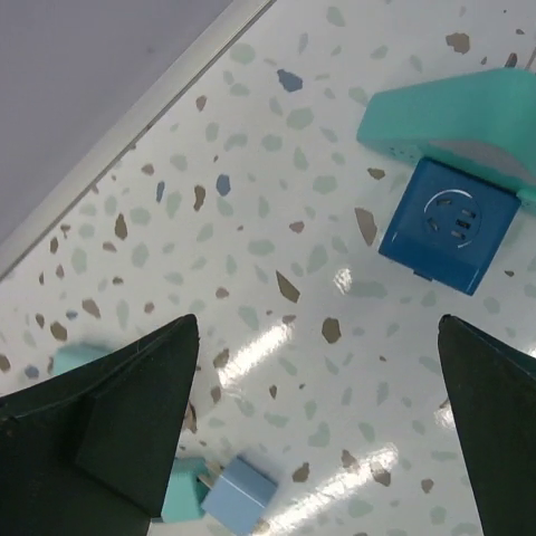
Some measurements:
Suppose the dark blue plug seen at (452, 218) gets nudged to the right in the picture; would it end up more centred?
[A] yes [B] no
Answer: B
When the gripper slides sideways to push the teal socket block seen at (497, 125), which side of the gripper trails, left or right, from the camera's view?
[A] left [B] right
Answer: A
